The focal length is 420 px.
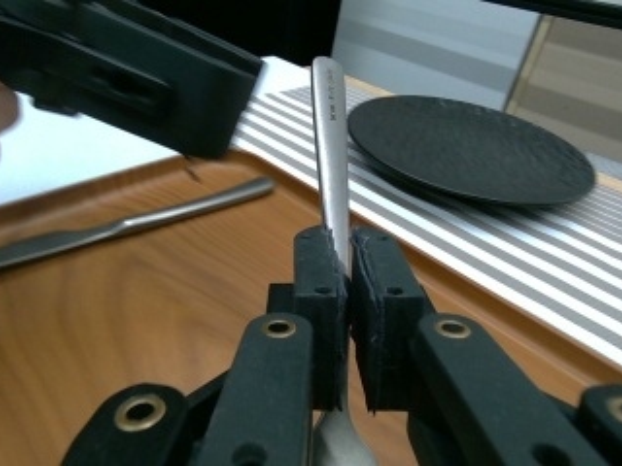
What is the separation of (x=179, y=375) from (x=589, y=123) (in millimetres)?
1437

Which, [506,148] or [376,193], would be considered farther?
[506,148]

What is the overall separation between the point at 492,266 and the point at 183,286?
18.2 centimetres

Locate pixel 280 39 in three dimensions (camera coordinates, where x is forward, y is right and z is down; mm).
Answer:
(1321, -95, -607)

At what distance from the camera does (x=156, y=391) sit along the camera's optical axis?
0.058 metres

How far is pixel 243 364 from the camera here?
6.0 centimetres

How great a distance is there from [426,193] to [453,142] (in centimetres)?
9.7

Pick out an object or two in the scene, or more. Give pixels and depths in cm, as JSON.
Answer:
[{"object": "plate", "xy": [473, 146], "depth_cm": 39.1}, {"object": "cutlery", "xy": [333, 154], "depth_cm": 12.0}, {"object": "tray", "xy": [117, 329], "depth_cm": 18.4}]

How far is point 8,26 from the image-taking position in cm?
8.5

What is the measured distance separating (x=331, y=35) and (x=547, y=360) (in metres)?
1.414

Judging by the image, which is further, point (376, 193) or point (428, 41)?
point (428, 41)

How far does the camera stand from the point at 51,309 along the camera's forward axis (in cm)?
18.7

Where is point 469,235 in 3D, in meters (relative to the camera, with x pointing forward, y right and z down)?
(0.284, 0.106, 0.002)

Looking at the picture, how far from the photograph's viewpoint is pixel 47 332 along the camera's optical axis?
17.7cm

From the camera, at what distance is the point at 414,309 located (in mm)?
75

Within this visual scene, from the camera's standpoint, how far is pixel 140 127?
0.328 feet

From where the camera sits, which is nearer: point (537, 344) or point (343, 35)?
point (537, 344)

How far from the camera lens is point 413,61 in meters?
1.483
